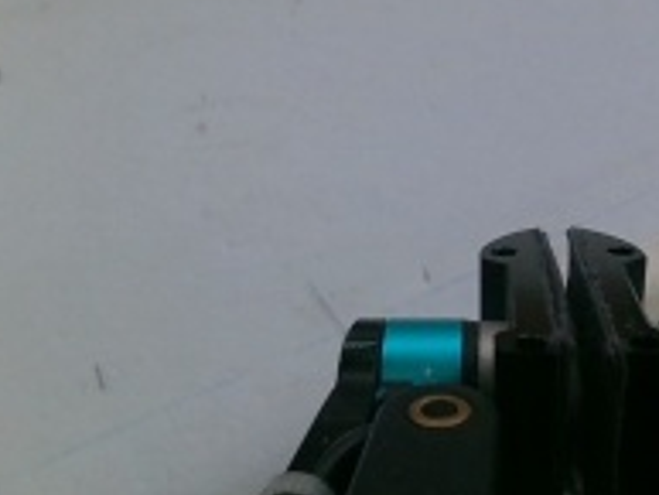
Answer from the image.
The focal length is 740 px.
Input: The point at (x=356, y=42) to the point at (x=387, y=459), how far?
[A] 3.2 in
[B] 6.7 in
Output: [B] 6.7 in
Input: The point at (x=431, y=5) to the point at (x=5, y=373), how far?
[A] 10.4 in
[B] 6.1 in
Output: [B] 6.1 in
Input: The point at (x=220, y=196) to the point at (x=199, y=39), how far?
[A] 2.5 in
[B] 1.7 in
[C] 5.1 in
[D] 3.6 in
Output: [A] 2.5 in
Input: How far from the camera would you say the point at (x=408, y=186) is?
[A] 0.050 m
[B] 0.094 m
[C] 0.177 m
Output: [C] 0.177 m
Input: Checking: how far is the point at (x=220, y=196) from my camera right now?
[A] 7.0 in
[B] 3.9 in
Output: [A] 7.0 in
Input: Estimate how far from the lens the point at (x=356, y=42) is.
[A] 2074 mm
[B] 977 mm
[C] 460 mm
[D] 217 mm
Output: [D] 217 mm
